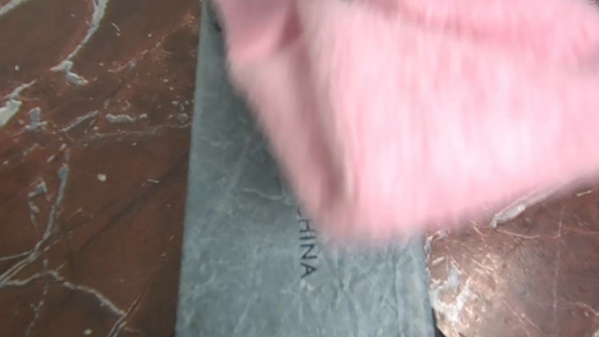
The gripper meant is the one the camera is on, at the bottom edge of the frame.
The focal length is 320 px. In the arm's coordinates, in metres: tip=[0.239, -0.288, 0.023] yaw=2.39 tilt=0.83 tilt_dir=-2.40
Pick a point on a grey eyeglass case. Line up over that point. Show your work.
Grey eyeglass case: pixel (296, 315)
Spot straight below the gripper: (307, 334)
Error right in the picture: about -0.005 m
Error up in the picture: about 0.007 m
Picture right, in the arm's axes = (cos(yaw), sin(yaw)) = (cos(2.39), sin(2.39)) = (-0.731, 0.683)
Picture up, in the arm's axes = (-sin(yaw), cos(yaw)) = (-0.683, -0.731)
Move = error right * picture right + error up * picture up = -0.005 * (-0.731, 0.683) + 0.007 * (-0.683, -0.731) = (-0.001, -0.009) m
New position = tip + move = (0.239, -0.288) + (-0.001, -0.009) = (0.238, -0.297) m
Distance to move = sqrt((-0.001)^2 + (-0.009)^2) = 0.009 m
Lined up already (within 0.02 m)? 0.009 < 0.02, so yes
